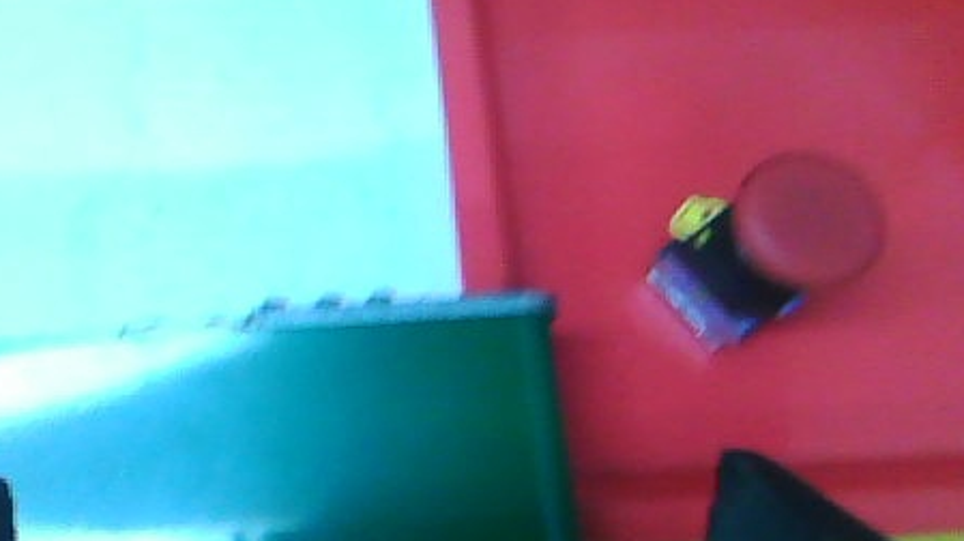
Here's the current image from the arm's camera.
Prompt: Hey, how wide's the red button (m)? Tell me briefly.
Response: Around 0.037m, I'd say.

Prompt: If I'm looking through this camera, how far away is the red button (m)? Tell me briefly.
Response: 0.271m.

